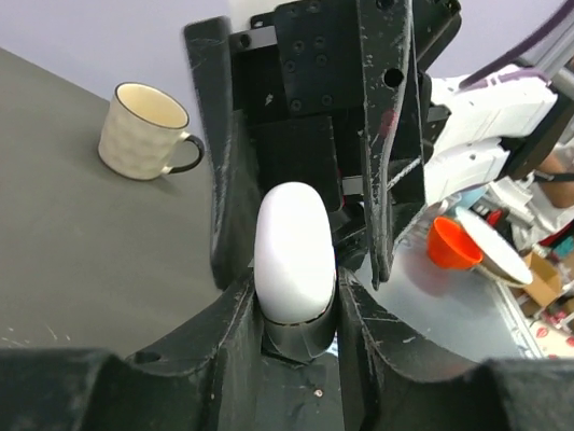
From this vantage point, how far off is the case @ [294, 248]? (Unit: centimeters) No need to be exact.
Around 11 cm
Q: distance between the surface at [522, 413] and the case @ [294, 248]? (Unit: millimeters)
Around 85 mm
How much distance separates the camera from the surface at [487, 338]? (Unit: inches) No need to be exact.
Around 27 in
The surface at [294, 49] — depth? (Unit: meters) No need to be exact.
Around 0.19 m
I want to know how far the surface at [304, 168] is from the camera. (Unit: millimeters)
Around 209 mm
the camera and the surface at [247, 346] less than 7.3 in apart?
Yes
